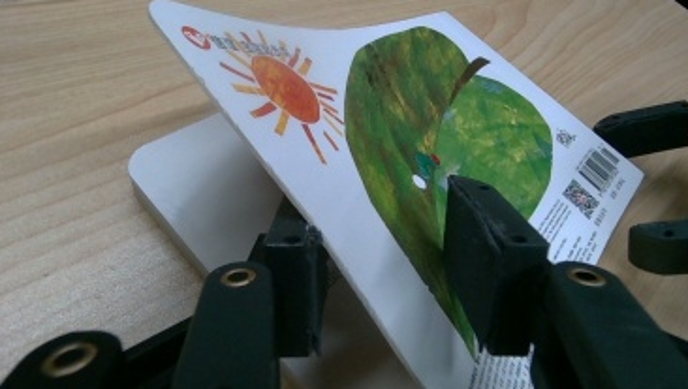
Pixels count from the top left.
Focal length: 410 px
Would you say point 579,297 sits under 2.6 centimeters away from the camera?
No.
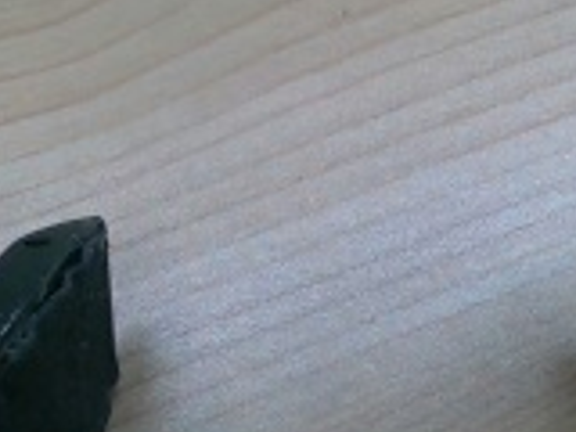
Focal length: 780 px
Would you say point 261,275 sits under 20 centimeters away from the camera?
Yes.
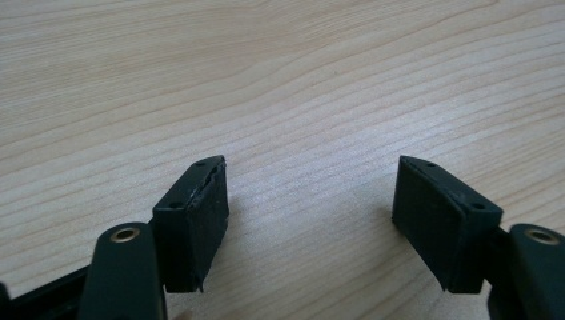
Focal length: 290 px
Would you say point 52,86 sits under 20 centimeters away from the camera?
Yes.
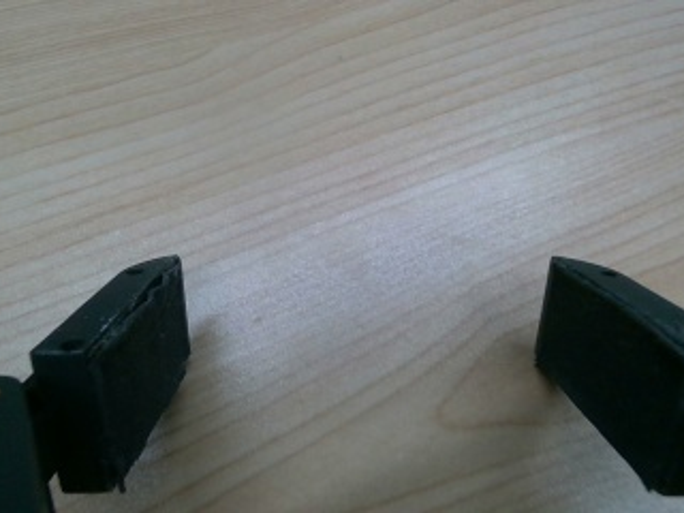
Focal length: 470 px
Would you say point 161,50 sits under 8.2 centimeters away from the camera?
No.
